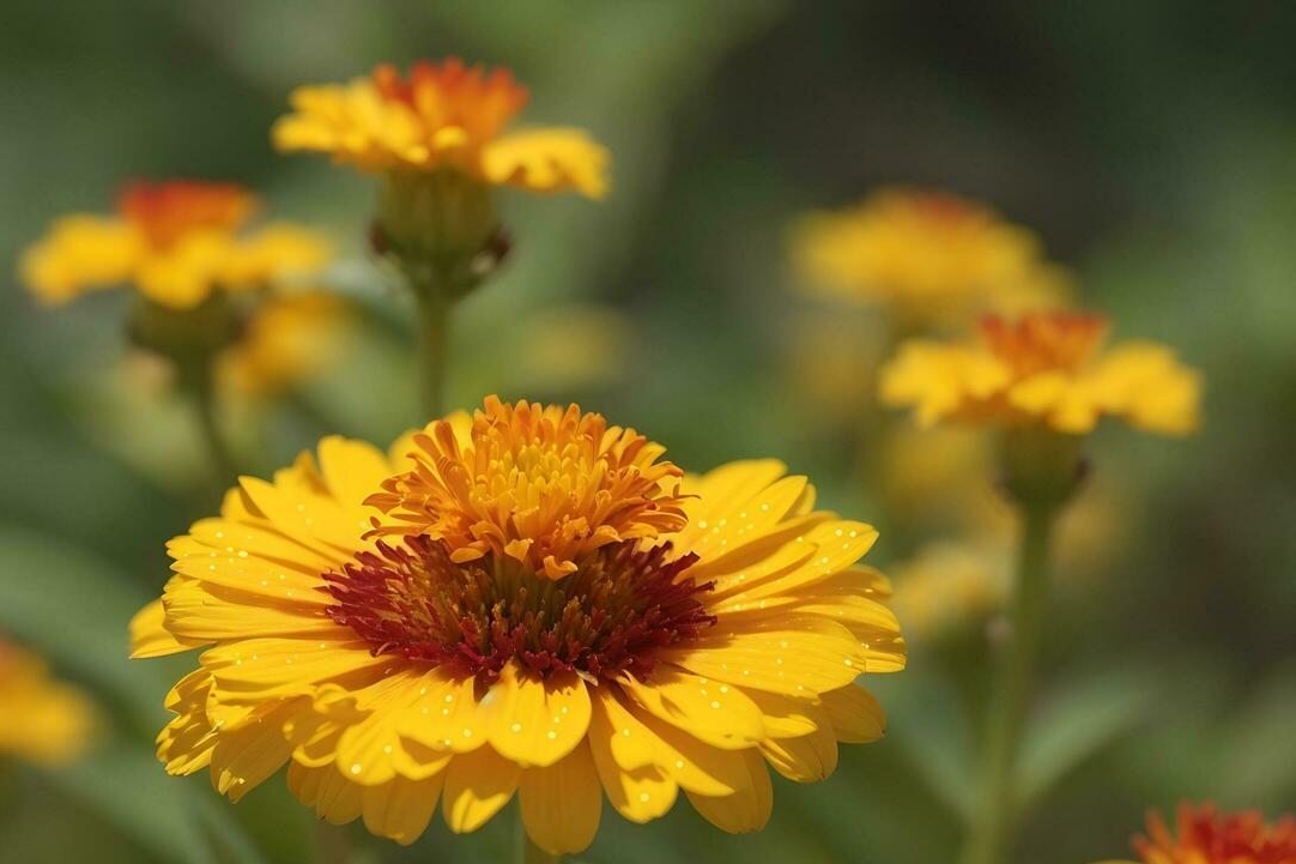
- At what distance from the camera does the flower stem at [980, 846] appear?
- 29 cm
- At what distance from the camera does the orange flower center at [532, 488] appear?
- 23 cm
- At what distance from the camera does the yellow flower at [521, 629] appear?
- 23 cm
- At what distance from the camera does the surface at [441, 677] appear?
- 22 cm
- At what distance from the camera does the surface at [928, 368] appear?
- 28 cm
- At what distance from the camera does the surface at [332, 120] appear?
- 27 cm
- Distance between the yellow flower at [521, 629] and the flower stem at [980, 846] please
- 9 cm
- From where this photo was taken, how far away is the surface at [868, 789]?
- 37 cm
